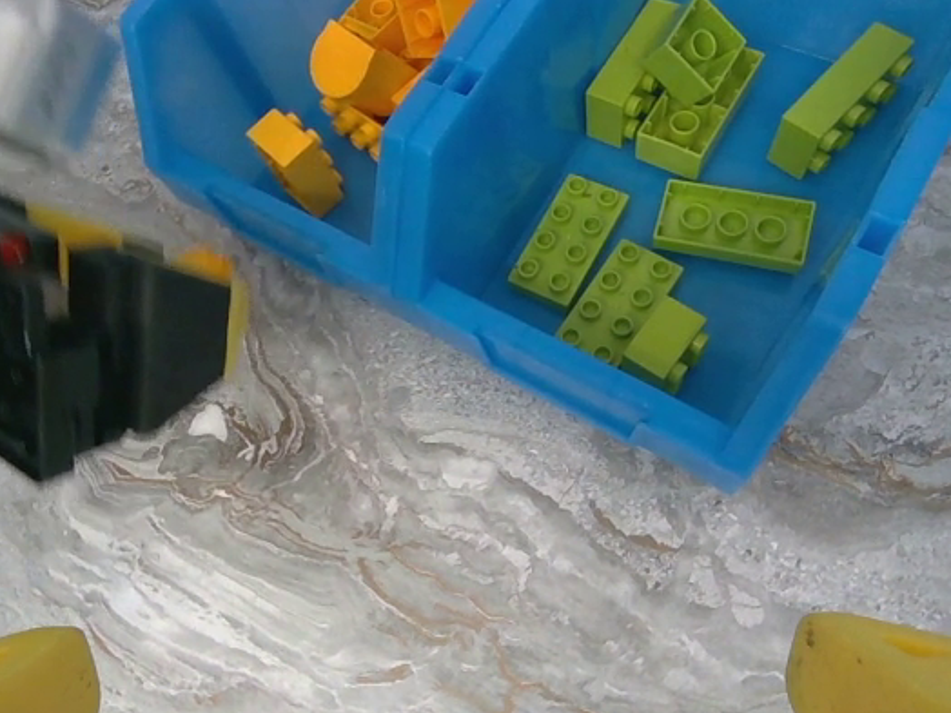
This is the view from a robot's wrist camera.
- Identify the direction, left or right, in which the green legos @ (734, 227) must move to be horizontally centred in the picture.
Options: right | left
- left
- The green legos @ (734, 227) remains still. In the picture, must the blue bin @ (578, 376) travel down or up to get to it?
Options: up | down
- up
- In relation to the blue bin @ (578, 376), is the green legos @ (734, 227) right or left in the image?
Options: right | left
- right
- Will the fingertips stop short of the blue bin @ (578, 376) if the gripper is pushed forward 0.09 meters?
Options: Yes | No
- Yes
